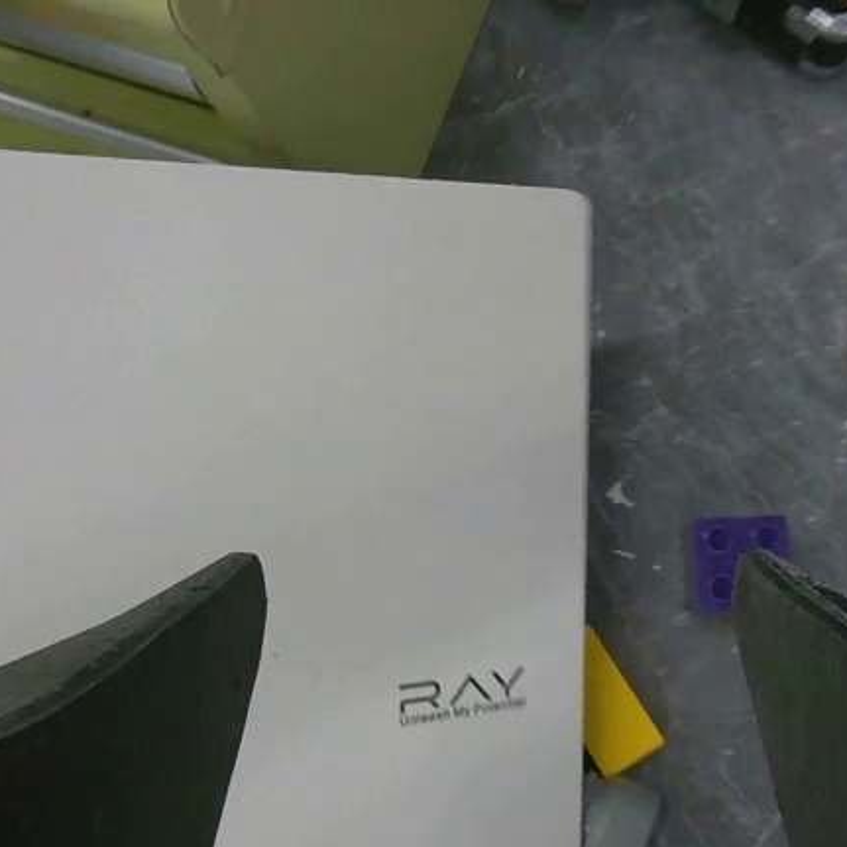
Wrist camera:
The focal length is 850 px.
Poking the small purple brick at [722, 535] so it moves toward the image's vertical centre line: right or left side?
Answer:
right
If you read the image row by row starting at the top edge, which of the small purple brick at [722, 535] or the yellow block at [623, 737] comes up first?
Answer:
the small purple brick
